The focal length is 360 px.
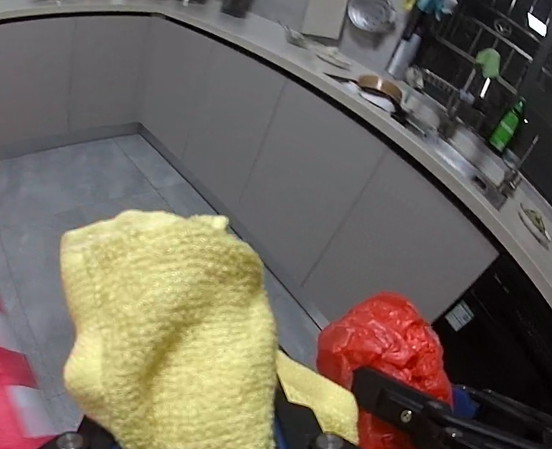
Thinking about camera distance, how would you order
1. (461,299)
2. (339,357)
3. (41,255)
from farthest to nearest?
(41,255), (461,299), (339,357)

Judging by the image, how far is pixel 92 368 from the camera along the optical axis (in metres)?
0.07

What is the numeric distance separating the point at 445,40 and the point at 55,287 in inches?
80.71

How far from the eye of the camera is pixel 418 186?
0.97 m

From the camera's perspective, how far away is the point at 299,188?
1283 mm

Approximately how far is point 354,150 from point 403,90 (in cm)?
60.0

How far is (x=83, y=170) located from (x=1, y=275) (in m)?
0.75

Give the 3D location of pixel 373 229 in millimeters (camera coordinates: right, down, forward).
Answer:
(316, 9, 1109)

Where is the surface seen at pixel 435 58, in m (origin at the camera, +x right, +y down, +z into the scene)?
(0.834, -0.843, 1.511)

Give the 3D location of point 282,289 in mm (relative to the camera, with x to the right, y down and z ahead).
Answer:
(29, 273, 1476)

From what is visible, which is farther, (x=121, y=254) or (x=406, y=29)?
(x=406, y=29)

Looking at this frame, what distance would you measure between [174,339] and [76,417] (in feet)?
3.37

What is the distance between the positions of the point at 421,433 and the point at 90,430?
11.8cm

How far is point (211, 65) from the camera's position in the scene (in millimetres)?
1403

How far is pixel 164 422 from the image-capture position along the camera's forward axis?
0.06 metres

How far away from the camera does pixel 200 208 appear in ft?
5.50

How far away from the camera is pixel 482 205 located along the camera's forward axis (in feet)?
2.72

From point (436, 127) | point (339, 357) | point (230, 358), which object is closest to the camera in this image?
point (230, 358)

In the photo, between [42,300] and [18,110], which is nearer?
[42,300]

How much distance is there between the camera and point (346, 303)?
125.9 cm

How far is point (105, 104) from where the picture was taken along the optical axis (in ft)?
5.58

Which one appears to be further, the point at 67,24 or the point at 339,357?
the point at 67,24

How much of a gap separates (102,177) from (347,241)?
1.20 metres
